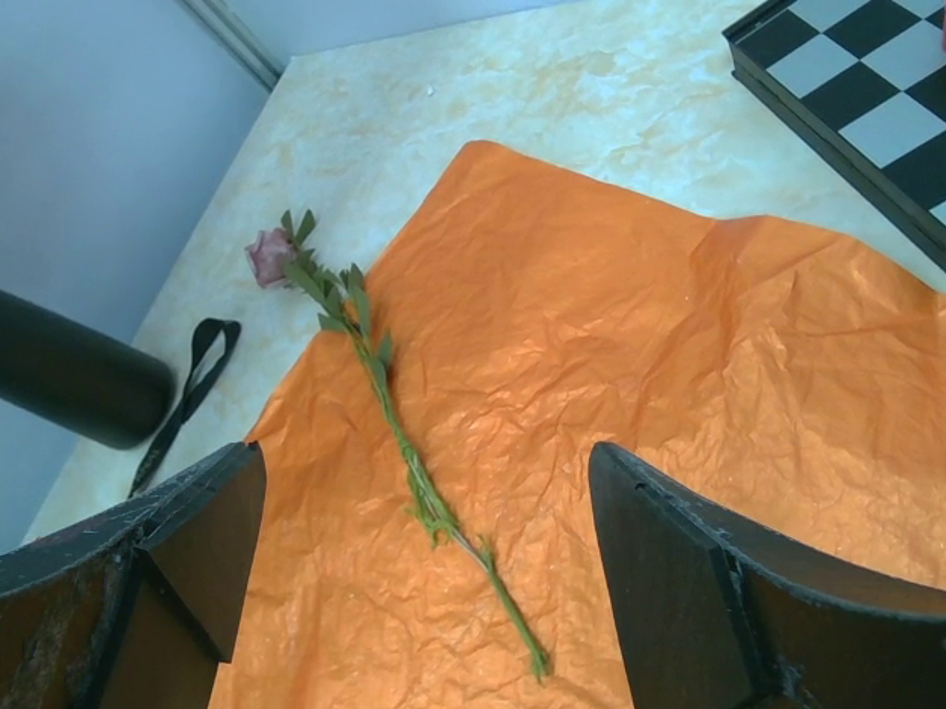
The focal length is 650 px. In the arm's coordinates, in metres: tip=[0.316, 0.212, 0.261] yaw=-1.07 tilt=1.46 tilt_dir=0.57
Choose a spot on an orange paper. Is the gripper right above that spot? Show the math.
Orange paper: at (848, 399)
Spot straight below the gripper: (677, 634)
Gap right in the picture ≈ 0.105 m
Gap up in the picture ≈ 0.093 m
Picture right, in the arm's axes = (cos(yaw), sin(yaw)) = (cos(-1.07), sin(-1.07)) = (0.480, -0.877)
Picture up, in the arm's axes = (-sin(yaw), cos(yaw)) = (0.877, 0.480)
Move = gap right * picture right + gap up * picture up = 0.105 * (0.480, -0.877) + 0.093 * (0.877, 0.480) = (0.132, -0.047) m
Goal = tip + move = (0.316, 0.212) + (0.132, -0.047) = (0.448, 0.165) m
Length of the move = sqrt(0.132^2 + (-0.047)^2) = 0.140 m
Lined up (within 0.02 m)? 0.140 >= 0.02, so no
